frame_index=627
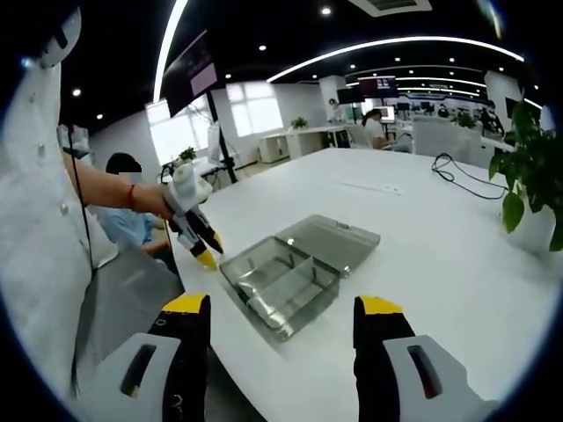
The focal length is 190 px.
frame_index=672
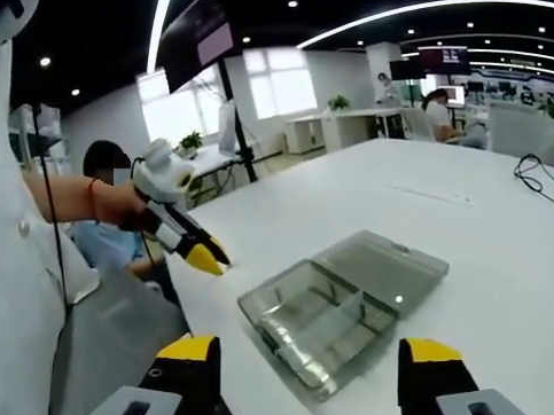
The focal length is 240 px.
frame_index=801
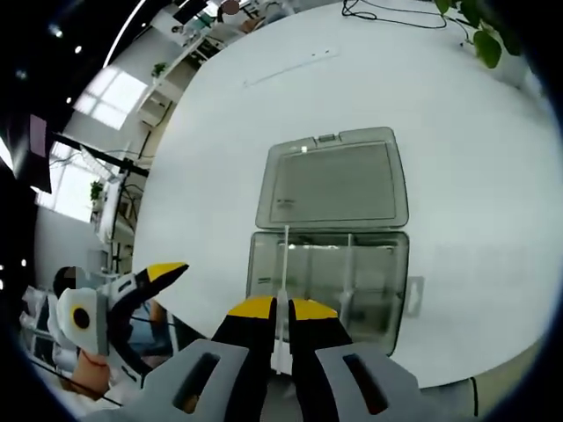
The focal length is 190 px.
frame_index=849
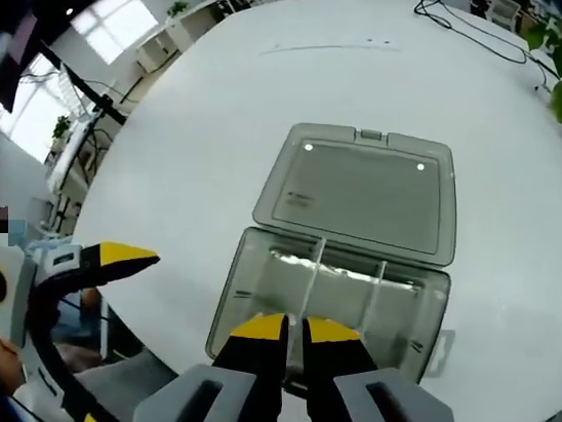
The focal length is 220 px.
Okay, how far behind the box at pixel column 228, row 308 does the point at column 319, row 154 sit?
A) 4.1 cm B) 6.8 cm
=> A
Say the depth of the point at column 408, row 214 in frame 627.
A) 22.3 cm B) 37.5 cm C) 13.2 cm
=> B
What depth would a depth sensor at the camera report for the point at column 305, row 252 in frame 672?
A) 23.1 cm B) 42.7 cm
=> B
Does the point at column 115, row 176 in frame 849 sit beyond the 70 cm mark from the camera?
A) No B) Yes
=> A
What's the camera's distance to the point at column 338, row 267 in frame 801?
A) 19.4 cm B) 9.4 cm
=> A
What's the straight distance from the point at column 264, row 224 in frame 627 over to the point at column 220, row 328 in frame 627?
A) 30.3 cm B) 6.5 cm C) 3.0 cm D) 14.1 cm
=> A
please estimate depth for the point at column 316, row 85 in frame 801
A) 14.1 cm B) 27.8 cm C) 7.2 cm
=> B
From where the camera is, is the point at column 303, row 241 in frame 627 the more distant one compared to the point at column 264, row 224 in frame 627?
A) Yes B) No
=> B
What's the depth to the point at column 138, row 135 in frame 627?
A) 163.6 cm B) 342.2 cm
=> B
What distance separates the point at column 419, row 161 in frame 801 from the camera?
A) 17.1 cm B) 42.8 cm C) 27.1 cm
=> A
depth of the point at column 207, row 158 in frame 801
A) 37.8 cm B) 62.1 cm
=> A
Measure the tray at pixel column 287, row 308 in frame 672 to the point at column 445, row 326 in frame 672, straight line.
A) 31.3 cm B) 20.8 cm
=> B
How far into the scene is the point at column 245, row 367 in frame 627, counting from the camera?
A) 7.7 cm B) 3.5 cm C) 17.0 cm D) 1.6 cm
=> C
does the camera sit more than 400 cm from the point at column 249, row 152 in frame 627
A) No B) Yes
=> B
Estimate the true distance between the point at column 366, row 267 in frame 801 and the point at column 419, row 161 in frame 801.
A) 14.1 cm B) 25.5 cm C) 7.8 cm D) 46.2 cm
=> A
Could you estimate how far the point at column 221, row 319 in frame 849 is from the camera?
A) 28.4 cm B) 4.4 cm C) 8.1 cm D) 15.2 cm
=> D
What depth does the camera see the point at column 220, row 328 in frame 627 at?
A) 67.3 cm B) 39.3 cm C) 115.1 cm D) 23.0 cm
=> D
